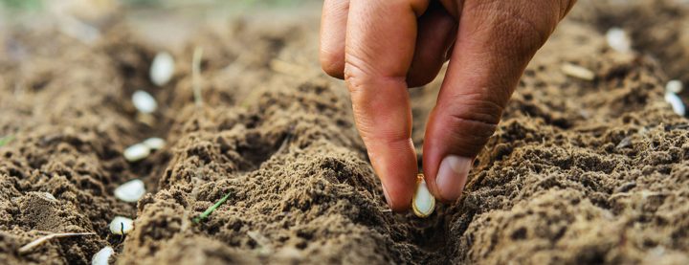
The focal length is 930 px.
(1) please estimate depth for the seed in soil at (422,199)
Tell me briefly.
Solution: Roughly 13.5 inches from the viewpoint.
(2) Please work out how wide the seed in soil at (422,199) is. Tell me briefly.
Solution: About 0.3 inches across.
